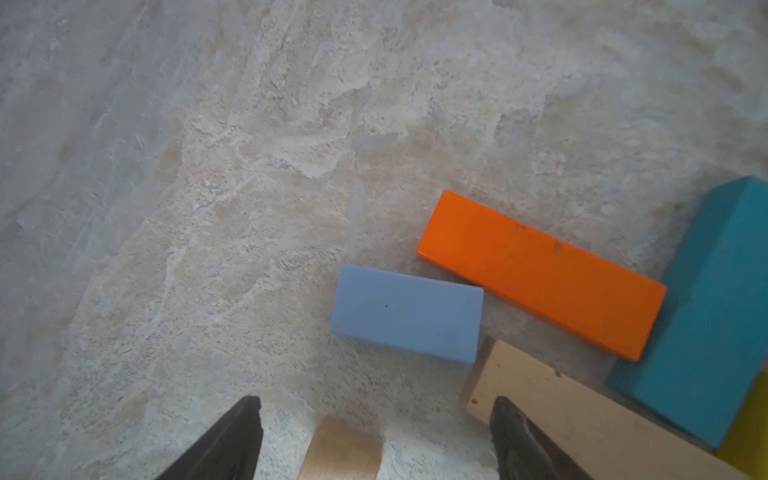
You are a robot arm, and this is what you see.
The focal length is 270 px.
The planar move that aligns the end effector with the pale blue block located at (417, 314) is 18 millimetres to the right and 16 millimetres up.
Looking through the camera, the orange block located at (593, 297) is about 106 millimetres away.
Seen from the wrist camera, the orange block located at (593, 297) sits off the gripper axis vertically, at 26 millimetres up.
The forward distance from the fingertips along the tool axis to the pale blue block located at (417, 314) is 29 millimetres.
